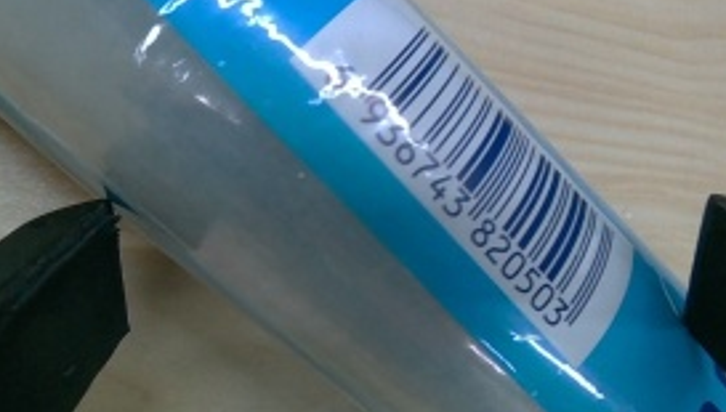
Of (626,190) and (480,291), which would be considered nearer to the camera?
(480,291)

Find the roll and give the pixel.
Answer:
(355, 168)

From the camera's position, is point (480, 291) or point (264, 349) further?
point (264, 349)

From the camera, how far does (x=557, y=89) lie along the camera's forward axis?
0.169 meters

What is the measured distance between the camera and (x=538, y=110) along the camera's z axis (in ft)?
0.543

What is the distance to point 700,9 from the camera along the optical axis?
20.2 cm

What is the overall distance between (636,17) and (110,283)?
0.179 m

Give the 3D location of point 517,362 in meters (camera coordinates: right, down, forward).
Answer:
(0.020, 0.021, 0.078)

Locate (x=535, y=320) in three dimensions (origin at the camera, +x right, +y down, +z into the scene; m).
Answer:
(0.023, 0.015, 0.078)

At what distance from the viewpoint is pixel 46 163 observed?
0.364 ft

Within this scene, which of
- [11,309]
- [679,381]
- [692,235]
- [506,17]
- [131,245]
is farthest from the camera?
[692,235]

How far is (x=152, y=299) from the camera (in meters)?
0.117

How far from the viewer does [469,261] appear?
7.4cm

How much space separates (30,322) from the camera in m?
0.064

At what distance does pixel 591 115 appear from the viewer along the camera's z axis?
17.4cm

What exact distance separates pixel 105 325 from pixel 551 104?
0.439ft

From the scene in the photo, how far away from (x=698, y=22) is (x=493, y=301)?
6.98 inches

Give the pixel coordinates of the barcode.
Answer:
(493, 182)
